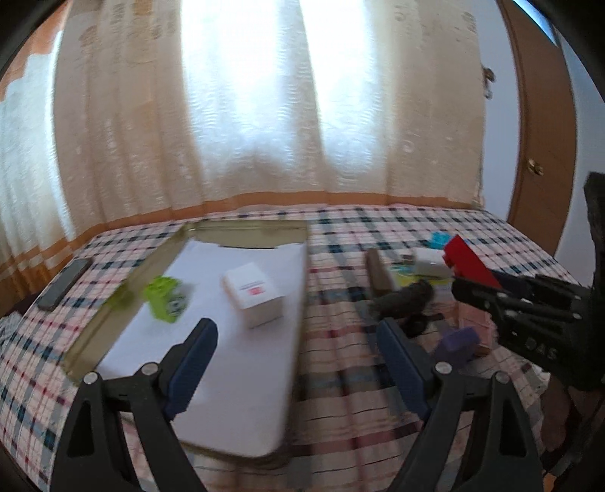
Input: Would you mind estimating how wide the white box at (248,287) is?
a. 12 mm b. 44 mm c. 23 mm d. 6 mm
Output: b
Input: What depth does the camera see the white box at (248,287) at?
a. 1043 mm b. 2228 mm c. 489 mm d. 229 mm
Output: d
